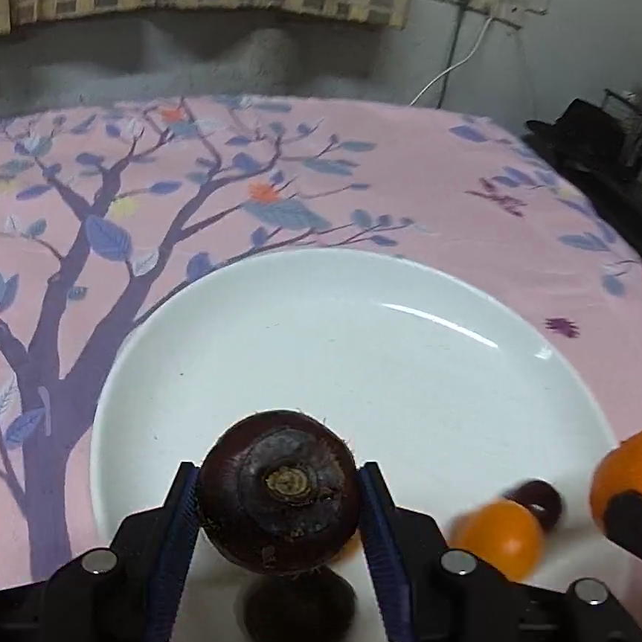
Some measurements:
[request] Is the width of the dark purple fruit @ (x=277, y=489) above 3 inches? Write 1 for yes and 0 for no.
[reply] 0
